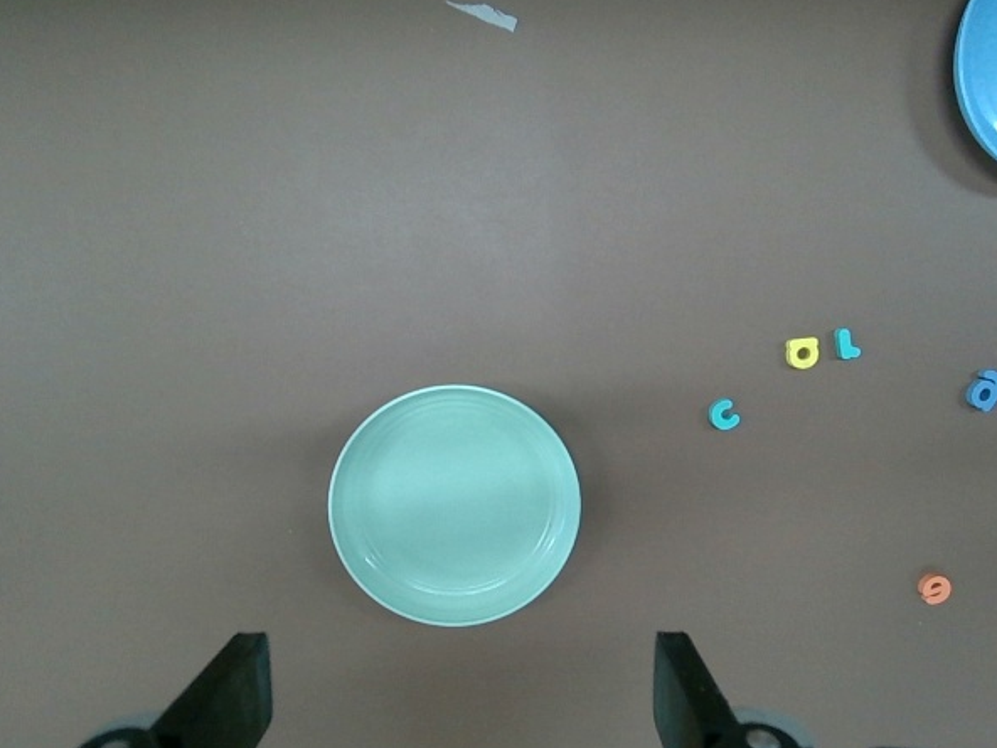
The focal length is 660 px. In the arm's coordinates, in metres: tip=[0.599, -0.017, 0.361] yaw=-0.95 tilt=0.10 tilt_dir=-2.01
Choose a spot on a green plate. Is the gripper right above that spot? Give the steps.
Green plate: pixel (453, 494)
Where the gripper would land: (469, 400)
Offset right in the picture ~ -0.015 m
Offset up in the picture ~ -0.079 m
Picture right, in the arm's axes = (cos(yaw), sin(yaw)) = (cos(-0.95), sin(-0.95)) = (0.582, -0.813)
Picture up, in the arm's axes = (-sin(yaw), cos(yaw)) = (0.813, 0.582)
Move = offset right * picture right + offset up * picture up = -0.015 * (0.582, -0.813) + (-0.079) * (0.813, 0.582) = (-0.073, -0.034) m
New position = tip + move = (0.599, -0.017) + (-0.073, -0.034) = (0.526, -0.051) m
Length of the move = sqrt((-0.073)**2 + (-0.034)**2) = 0.081 m
Lined up (within 0.02 m)? 0.081 >= 0.02, so no
